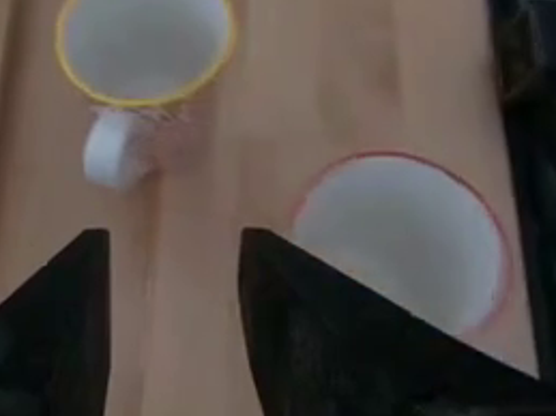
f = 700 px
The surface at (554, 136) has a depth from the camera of 0.407 m.
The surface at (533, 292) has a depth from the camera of 0.412 m.
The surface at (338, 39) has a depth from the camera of 0.454 m.
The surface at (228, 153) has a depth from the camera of 0.420 m.
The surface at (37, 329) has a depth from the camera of 0.068 m.
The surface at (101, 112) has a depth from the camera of 0.316 m.
